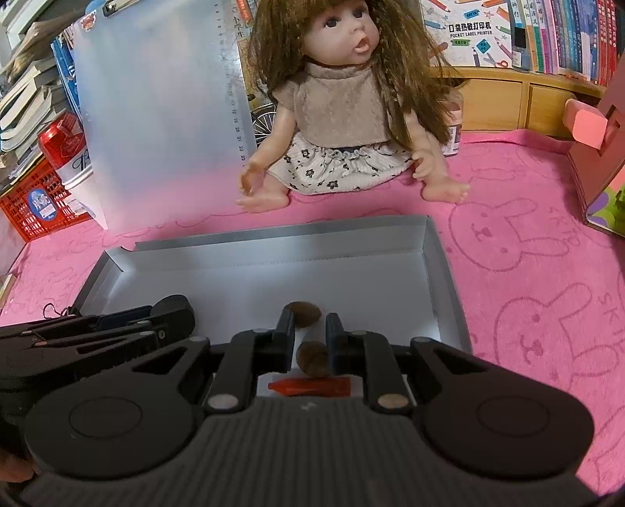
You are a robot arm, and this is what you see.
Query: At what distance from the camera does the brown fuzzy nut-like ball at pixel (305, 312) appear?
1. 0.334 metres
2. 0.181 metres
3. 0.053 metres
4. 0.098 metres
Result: 2. 0.181 metres
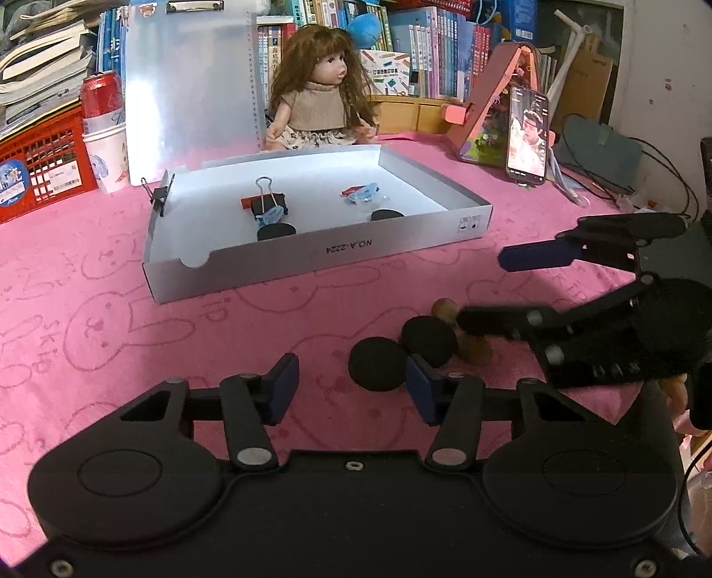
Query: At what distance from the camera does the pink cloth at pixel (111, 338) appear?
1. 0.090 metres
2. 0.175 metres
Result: 2. 0.175 metres
